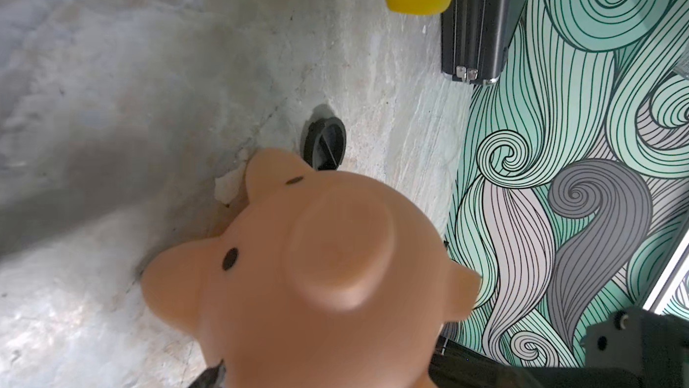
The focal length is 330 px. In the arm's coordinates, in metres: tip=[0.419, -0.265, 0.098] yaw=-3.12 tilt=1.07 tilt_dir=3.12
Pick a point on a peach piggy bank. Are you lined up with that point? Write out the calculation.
Peach piggy bank: at (327, 288)
Going straight down, the gripper lands at: (345, 368)
Offset right in the picture: about 0.007 m (as if seen from straight overhead; perspective puts the point's pixel left of the landing spot)
Offset up in the picture: about 0.019 m
Picture right, in the arm's axes = (cos(yaw), sin(yaw)) = (cos(-3.12), sin(-3.12)) = (-1.000, -0.022)
Picture up, in the arm's axes = (-sin(yaw), cos(yaw)) = (0.022, -1.000)
Move = offset right * picture right + offset up * picture up = 0.007 * (-1.000, -0.022) + 0.019 * (0.022, -1.000) = (-0.007, -0.019) m
Goal = tip + move = (0.419, -0.265) + (-0.007, -0.019) = (0.412, -0.284) m
Length of the move = sqrt((-0.007)^2 + (-0.019)^2) = 0.02025 m
Lined up (within 0.02 m)? 0.02025 >= 0.02, so no
